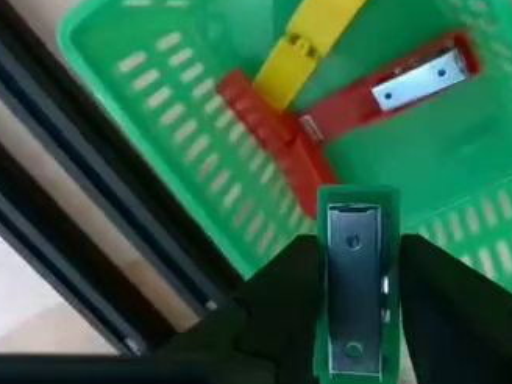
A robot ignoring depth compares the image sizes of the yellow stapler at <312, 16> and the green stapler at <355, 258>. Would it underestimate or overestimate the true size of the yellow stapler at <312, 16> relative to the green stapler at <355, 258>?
underestimate

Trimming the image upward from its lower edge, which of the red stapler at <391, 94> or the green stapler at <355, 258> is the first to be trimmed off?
the green stapler

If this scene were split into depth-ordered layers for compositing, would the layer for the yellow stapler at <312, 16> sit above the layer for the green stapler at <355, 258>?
no

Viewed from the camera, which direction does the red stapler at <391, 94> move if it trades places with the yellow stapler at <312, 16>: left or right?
left

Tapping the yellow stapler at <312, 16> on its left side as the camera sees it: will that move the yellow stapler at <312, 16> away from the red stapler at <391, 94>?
no

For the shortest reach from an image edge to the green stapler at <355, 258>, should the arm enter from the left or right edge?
right

